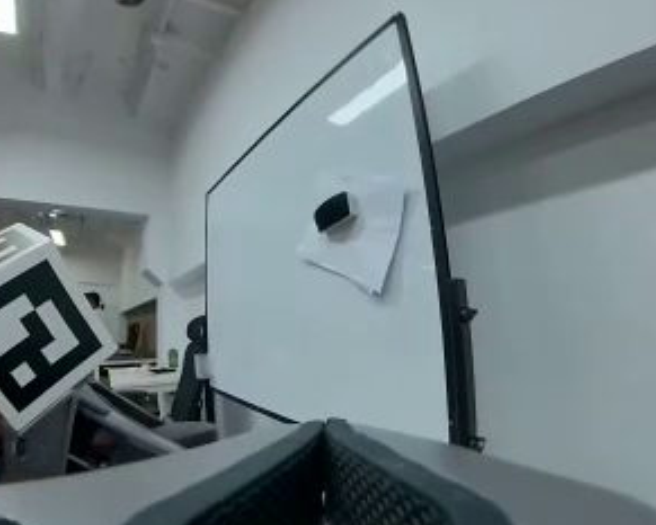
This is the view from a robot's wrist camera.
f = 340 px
From where the picture was taken, point (612,190) is about 54 cm away.
The segment joining point (131,149) and point (111,66) has a length of 76 cm.
The estimated depth of point (262,276) from the camera is 101 cm.
